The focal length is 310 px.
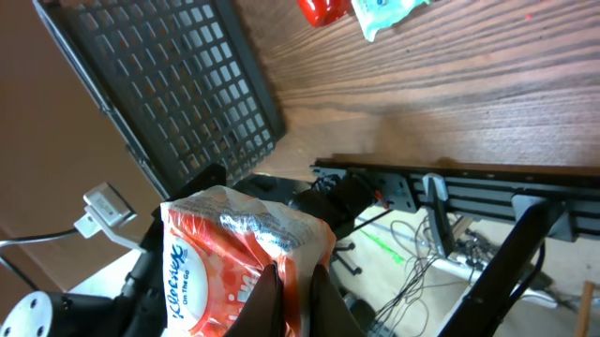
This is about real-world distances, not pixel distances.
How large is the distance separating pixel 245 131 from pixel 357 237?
6.427 feet

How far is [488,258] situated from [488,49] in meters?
1.47

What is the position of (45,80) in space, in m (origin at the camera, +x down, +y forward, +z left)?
(-0.205, 0.704, 0.588)

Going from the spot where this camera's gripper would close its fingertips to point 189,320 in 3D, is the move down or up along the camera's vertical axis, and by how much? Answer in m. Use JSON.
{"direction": "down", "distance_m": 0.027}

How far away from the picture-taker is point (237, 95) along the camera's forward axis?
0.58m

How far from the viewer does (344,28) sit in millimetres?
393

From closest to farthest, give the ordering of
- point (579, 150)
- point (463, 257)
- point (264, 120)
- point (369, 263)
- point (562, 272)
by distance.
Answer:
point (579, 150) < point (264, 120) < point (562, 272) < point (463, 257) < point (369, 263)

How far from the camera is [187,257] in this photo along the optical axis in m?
0.12

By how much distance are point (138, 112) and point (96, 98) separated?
6.2 centimetres

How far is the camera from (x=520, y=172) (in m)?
0.32

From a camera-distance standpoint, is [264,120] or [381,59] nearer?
[381,59]

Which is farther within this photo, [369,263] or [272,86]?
[369,263]

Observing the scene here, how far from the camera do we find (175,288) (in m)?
0.13

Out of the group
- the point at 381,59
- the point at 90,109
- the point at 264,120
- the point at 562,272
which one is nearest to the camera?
the point at 381,59

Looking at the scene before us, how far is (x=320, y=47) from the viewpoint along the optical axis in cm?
44.6

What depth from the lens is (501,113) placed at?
301 mm

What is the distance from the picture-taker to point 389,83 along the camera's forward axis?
386mm

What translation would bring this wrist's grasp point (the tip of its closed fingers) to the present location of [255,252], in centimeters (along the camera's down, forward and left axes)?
(-0.6, 0.9, 1.4)

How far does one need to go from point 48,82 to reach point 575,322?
200.8cm

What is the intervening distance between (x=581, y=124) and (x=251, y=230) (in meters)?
0.30

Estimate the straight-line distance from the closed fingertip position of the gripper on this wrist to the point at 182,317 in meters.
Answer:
0.06

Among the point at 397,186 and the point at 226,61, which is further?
the point at 226,61

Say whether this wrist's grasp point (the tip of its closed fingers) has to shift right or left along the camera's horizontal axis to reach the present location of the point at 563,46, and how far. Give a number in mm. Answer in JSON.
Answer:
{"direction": "right", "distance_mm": 210}

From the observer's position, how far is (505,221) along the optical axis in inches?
13.45

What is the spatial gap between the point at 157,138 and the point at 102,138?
1.307 feet

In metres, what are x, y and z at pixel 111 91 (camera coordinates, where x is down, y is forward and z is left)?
(-0.112, 0.442, 0.273)

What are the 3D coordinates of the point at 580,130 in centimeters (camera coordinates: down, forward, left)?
(-3.2, 25.9, -24.4)
